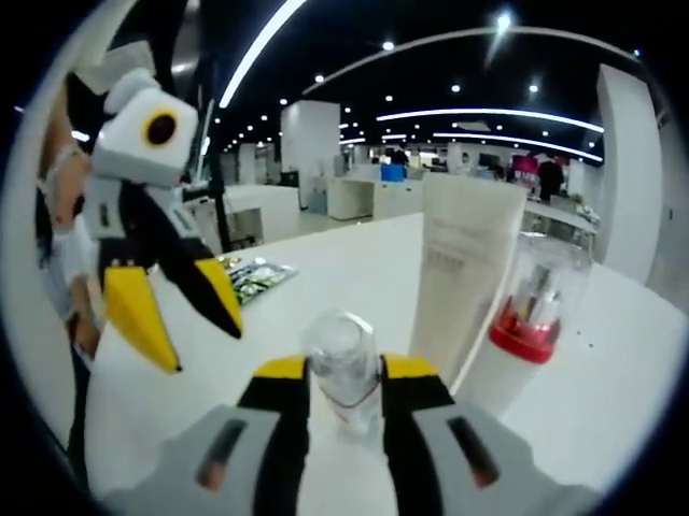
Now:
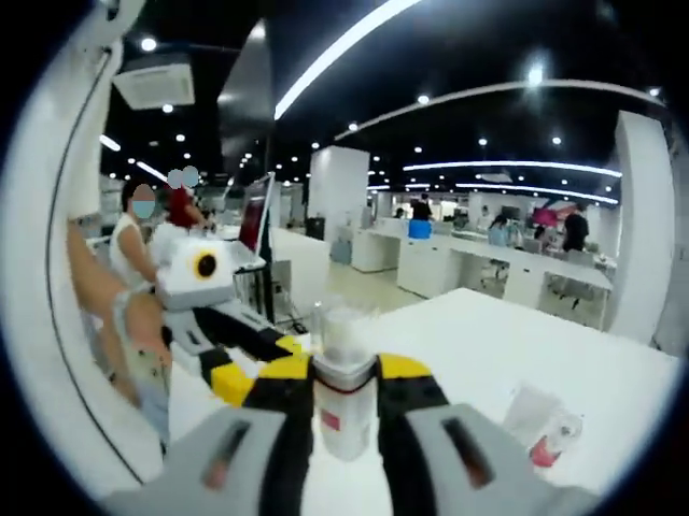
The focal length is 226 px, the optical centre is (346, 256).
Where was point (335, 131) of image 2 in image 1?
[302, 85]
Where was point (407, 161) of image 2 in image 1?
[380, 111]
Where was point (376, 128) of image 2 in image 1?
[343, 79]
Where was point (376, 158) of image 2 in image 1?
[347, 109]
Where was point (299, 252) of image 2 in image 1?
[268, 198]
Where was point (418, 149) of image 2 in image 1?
[389, 98]
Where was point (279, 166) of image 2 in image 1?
[250, 127]
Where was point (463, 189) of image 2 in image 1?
[441, 139]
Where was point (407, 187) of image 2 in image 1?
[383, 139]
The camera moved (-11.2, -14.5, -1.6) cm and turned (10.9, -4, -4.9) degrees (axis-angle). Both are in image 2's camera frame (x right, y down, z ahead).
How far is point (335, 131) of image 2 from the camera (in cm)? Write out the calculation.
Match in image 1: (302, 85)
Lens distortion: too large to triangulate
Depth by eye ≈ 411.2 cm
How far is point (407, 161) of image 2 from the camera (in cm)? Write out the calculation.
Match in image 1: (380, 111)
Lens distortion: too large to triangulate
Depth by eye ≈ 540.1 cm
